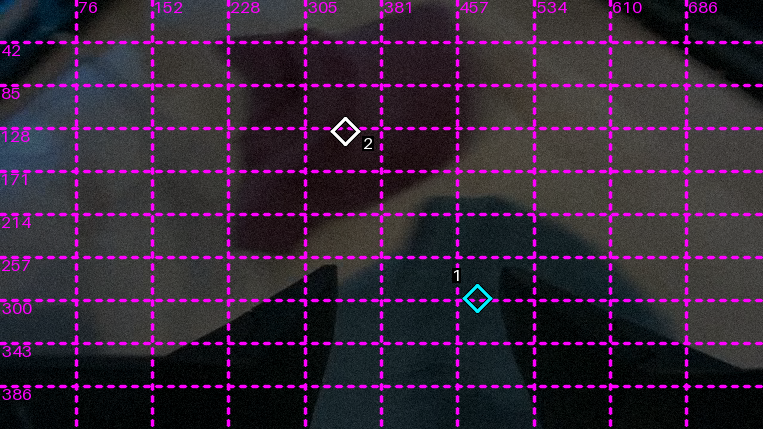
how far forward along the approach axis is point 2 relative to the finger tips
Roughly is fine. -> Approximately 0.15m.
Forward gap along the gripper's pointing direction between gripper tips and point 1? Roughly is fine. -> Looks like 0.10m.
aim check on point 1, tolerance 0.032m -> No.
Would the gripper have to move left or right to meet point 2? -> Should be left.
